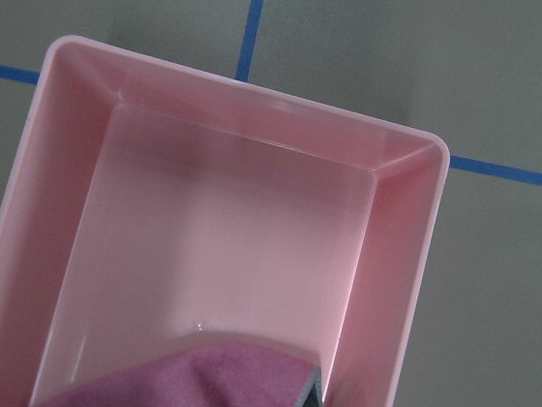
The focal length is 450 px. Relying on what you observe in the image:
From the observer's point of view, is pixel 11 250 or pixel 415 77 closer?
pixel 11 250

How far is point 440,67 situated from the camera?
377 millimetres

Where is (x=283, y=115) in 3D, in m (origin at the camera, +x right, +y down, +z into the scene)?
(0.008, -0.057, 0.294)

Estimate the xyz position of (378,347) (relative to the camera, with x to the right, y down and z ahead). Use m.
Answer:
(0.069, 0.092, 0.287)

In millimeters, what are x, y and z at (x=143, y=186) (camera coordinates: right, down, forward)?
(-101, -14, 354)

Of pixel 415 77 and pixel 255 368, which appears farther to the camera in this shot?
pixel 415 77

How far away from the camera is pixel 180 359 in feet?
1.080

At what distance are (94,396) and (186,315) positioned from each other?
8.7cm

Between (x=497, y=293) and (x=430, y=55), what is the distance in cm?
20.4

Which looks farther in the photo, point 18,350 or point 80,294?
point 80,294

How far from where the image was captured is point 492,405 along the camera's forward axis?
36.6 centimetres

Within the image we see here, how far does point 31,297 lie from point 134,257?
0.078 m

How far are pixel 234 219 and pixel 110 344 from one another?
13.8 centimetres

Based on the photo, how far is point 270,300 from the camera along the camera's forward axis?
0.357 meters

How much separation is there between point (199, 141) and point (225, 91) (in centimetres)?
9.0

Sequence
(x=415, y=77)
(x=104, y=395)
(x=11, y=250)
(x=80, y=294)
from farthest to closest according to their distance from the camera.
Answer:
(x=415, y=77) > (x=80, y=294) > (x=104, y=395) > (x=11, y=250)

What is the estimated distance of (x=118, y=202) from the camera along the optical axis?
352 millimetres

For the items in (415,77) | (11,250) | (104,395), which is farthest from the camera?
(415,77)

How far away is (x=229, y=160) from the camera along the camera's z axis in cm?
36.0

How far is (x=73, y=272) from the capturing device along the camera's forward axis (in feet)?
1.141

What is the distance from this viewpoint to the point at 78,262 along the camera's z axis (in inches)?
13.72

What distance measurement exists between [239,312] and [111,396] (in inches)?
4.40

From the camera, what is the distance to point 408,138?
273 mm
